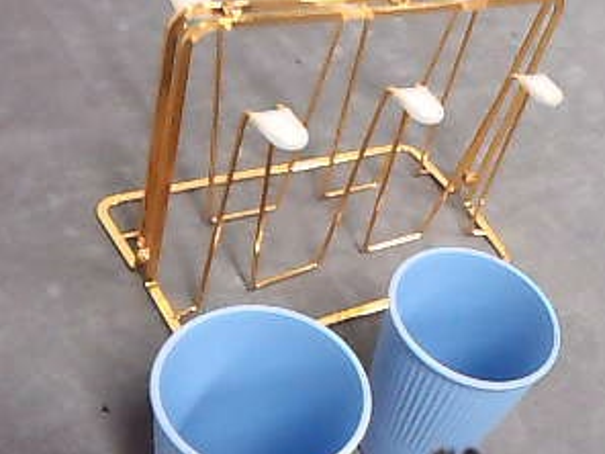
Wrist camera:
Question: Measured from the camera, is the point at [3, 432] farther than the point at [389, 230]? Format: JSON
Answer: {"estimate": false}

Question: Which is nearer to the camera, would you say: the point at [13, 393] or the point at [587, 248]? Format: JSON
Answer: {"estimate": "point at [13, 393]"}

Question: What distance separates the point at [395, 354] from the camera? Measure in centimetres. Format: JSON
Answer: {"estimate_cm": 40.8}

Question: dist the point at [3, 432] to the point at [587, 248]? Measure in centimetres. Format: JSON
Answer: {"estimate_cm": 39.1}

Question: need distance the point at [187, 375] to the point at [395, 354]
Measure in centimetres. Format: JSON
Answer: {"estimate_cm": 9.0}

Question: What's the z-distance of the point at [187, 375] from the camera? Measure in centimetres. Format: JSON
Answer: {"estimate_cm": 38.4}

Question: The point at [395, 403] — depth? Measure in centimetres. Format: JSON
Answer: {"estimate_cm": 42.4}

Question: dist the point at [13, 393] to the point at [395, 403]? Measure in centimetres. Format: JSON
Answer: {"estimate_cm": 18.1}

